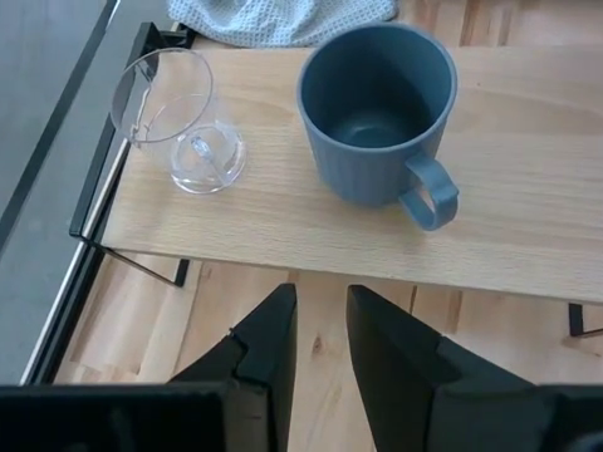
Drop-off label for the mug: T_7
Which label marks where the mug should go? The mug should go to the spot labelled T_7.
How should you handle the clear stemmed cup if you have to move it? Grip gently and keep it upright
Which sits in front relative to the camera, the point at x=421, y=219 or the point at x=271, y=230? the point at x=421, y=219
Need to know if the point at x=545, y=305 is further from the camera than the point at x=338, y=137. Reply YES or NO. YES
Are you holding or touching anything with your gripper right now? No, my gripper is open and there is nothing between its fingers.
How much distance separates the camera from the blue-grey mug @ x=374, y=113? about 30.1cm
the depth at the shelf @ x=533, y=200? about 27.9cm
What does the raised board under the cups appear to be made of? Light-coloured wood
